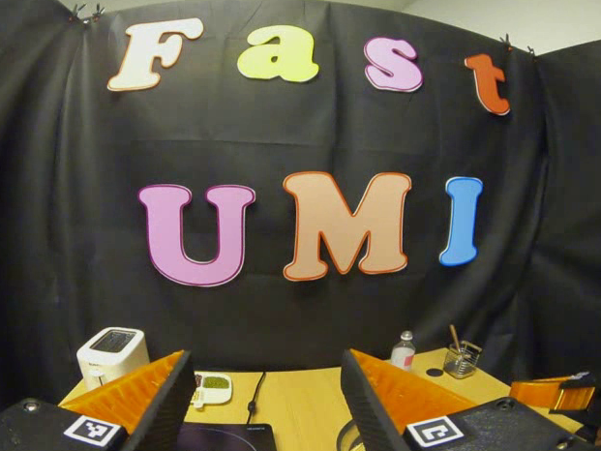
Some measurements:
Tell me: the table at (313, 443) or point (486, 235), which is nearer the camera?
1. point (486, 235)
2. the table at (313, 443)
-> 2
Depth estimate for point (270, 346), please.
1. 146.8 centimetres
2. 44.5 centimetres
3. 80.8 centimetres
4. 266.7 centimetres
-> 3
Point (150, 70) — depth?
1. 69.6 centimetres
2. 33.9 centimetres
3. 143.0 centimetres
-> 1
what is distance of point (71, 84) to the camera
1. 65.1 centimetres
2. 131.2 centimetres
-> 1
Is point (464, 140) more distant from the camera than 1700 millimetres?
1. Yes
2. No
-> 2
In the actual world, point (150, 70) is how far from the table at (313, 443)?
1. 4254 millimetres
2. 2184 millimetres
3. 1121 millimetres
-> 3
